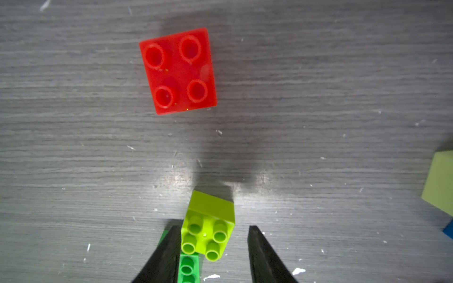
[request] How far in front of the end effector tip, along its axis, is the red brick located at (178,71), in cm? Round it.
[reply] Approximately 2 centimeters.
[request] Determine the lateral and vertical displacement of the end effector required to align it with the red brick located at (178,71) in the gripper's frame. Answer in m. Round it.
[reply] Left 0.02 meters, up 0.08 meters.
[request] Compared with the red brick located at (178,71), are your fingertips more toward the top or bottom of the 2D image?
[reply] Bottom.
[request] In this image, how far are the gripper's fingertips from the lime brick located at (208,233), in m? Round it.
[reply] Approximately 0.01 meters.
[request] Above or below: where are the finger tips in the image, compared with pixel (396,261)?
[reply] Above.
